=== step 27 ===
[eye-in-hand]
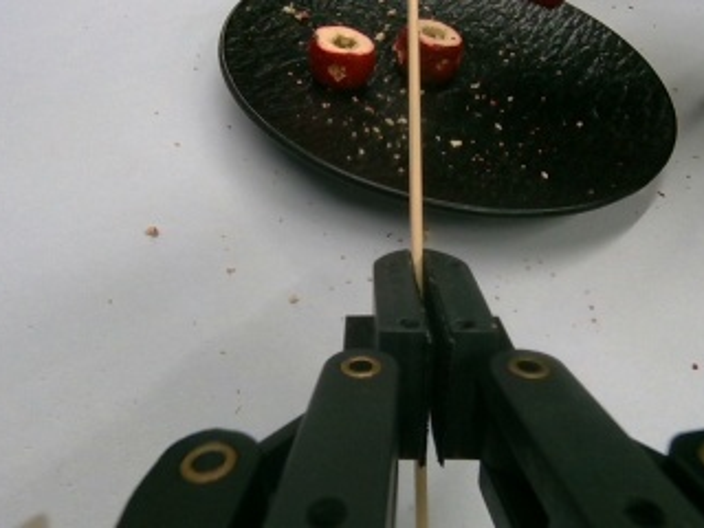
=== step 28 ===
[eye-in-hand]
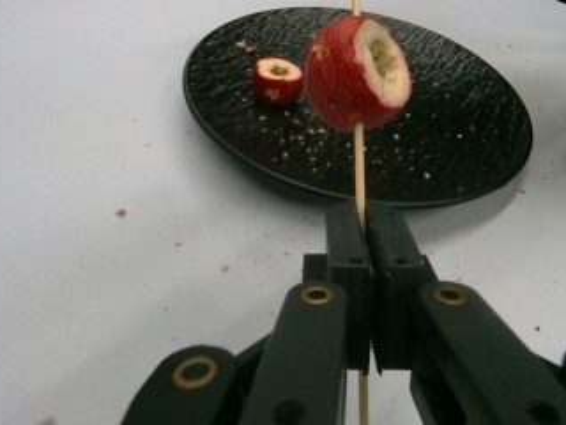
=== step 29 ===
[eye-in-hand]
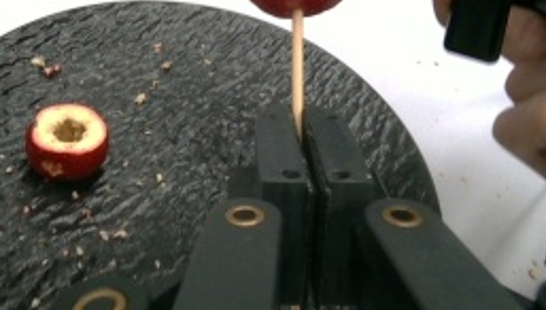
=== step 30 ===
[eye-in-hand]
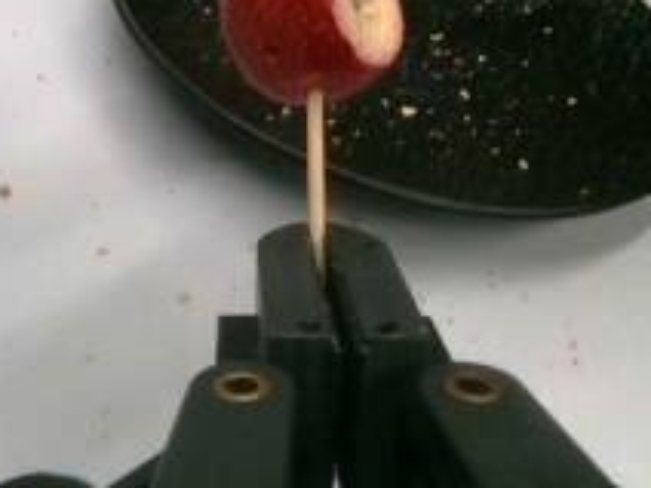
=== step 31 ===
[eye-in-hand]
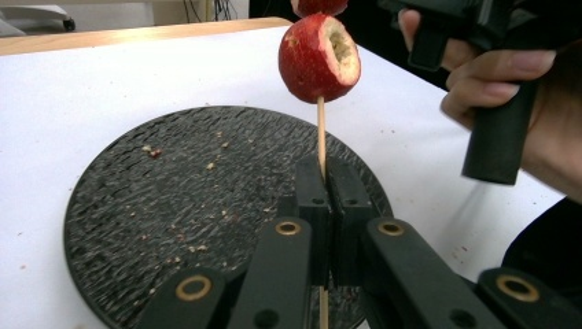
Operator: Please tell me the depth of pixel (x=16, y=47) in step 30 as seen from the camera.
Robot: 20.0 cm
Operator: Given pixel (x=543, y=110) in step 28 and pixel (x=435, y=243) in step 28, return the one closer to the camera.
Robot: pixel (x=435, y=243) in step 28
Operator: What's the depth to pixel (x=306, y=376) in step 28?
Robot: 5.2 cm
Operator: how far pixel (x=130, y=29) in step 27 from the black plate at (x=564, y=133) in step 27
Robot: 22.1 cm
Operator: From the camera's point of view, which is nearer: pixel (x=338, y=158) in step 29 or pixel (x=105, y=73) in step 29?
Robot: pixel (x=338, y=158) in step 29
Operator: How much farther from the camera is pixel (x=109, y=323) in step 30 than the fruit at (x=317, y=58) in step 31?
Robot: 5.9 cm
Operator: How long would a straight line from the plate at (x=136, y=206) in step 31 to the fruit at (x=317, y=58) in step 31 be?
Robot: 15.5 cm
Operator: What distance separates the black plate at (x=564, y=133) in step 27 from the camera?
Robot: 20.9 cm
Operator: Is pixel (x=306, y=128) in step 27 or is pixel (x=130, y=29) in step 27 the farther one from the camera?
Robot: pixel (x=130, y=29) in step 27
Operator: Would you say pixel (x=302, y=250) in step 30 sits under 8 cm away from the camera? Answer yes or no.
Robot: no
